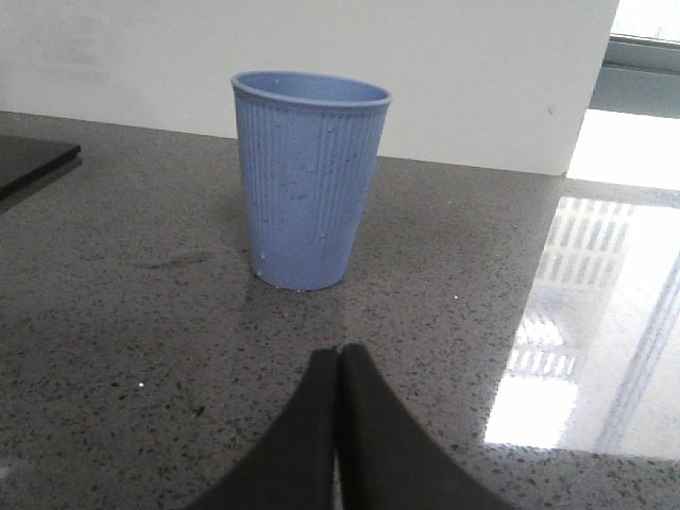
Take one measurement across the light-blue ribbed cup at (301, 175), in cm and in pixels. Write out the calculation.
Physical size ≈ 12.4 cm
Edge pixels: (290, 288), (312, 74)
Apparent size = √((312 − 290)² + (288 − 74)²) = 215 px
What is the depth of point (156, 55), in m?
0.52
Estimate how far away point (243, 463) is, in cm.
7.1
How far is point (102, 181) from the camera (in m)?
0.41
